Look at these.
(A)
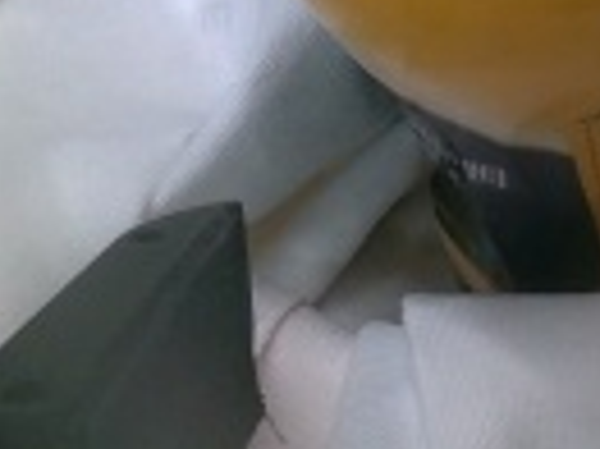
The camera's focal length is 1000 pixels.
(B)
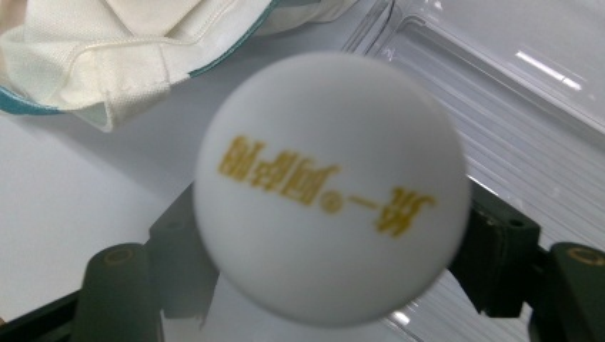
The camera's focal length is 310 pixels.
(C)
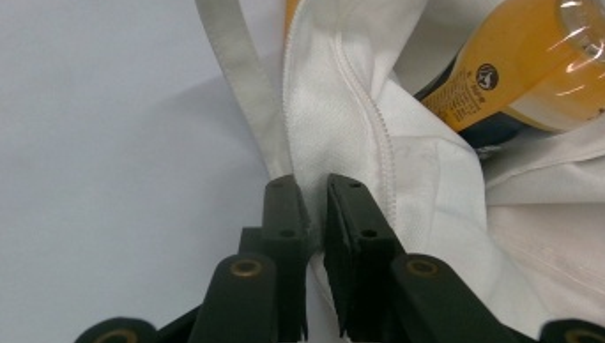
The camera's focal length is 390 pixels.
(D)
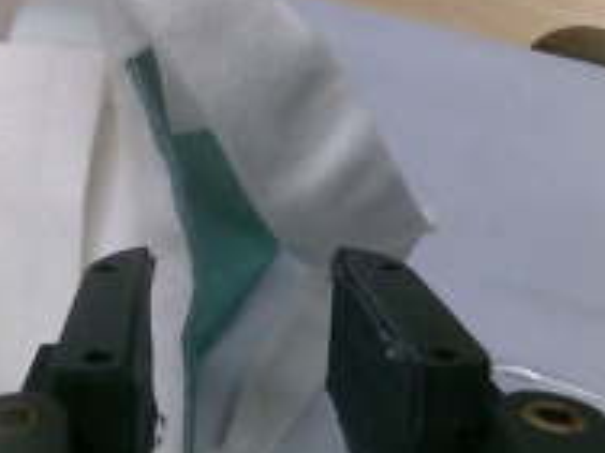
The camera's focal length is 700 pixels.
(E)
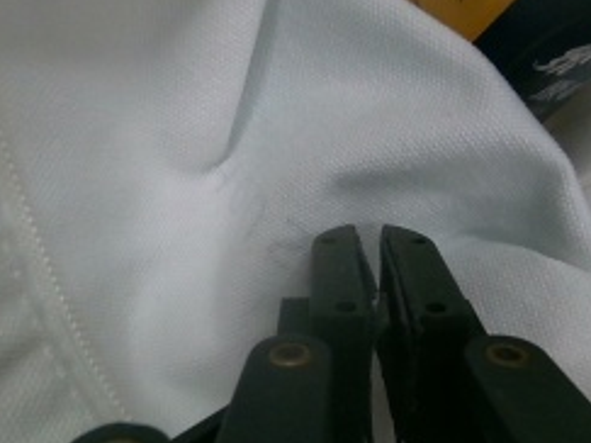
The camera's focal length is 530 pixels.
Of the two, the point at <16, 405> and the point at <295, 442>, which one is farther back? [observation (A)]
the point at <295, 442>
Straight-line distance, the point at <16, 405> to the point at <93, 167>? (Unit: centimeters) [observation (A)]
approx. 10.4 centimeters
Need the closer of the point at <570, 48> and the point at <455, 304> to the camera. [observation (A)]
the point at <570, 48>
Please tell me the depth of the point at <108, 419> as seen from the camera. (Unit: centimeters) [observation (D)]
approx. 7.2 centimeters
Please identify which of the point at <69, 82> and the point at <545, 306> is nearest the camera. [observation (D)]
the point at <69, 82>
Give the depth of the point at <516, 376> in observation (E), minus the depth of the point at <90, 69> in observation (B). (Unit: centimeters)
-5.7 centimeters
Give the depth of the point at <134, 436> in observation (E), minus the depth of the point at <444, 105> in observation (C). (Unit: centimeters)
-13.3 centimeters
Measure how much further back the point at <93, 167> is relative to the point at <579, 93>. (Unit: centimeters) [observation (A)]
approx. 6.8 centimeters
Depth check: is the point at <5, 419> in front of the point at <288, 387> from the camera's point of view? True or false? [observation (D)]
true
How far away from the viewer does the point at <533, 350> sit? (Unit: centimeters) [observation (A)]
approx. 13.8 centimeters
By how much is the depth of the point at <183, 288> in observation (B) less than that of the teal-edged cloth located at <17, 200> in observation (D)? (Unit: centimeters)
8.8 centimeters
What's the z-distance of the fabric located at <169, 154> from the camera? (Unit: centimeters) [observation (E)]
approx. 9.5 centimeters
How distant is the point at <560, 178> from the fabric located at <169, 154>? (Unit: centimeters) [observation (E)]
approx. 6.6 centimeters
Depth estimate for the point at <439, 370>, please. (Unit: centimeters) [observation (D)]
approx. 7.6 centimeters
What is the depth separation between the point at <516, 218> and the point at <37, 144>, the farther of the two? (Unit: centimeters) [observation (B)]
approx. 15.6 centimeters
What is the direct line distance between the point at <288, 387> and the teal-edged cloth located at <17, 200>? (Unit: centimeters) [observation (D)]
approx. 11.2 centimeters
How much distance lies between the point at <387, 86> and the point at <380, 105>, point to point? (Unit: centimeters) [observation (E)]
approx. 0.3 centimeters
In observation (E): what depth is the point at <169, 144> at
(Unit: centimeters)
approx. 9.4 centimeters
